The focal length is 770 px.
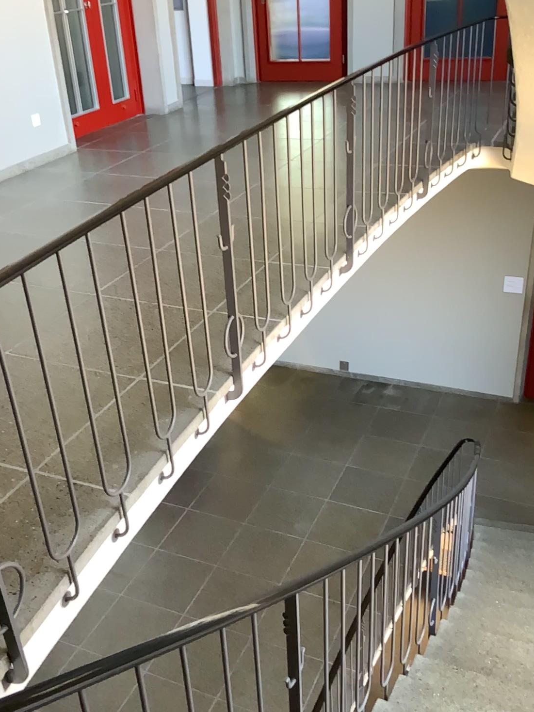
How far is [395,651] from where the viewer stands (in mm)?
3503

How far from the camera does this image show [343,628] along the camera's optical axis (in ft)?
8.99

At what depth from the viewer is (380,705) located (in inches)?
128

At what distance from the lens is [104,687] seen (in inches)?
64.7

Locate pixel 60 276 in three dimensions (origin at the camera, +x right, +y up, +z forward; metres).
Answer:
(-0.57, 0.22, 2.12)

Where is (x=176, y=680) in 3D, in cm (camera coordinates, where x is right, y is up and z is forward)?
(-21, -76, 181)

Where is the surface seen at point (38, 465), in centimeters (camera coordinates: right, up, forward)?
(-73, -35, 244)

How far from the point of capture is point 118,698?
1.66 m

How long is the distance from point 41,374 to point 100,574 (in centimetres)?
82

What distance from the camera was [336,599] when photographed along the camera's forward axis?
262 cm

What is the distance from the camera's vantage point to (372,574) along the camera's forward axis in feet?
10.1

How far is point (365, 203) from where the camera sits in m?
4.50

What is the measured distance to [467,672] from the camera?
12.5 ft
